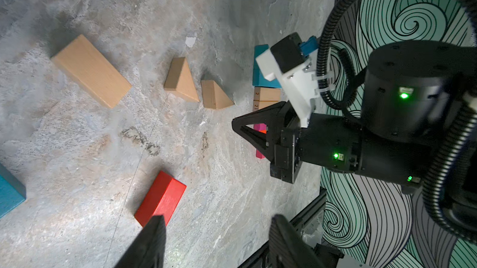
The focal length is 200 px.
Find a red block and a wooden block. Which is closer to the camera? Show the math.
Red block: pixel (166, 190), depth ≈ 24.3 cm
Wooden block: pixel (79, 59), depth ≈ 17.2 cm
Depths: 17.2 < 24.3
Answer: wooden block
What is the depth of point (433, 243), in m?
0.567
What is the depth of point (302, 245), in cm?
7.3
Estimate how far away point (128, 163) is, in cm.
23.7
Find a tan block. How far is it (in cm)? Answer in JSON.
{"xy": [217, 100], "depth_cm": 29.6}
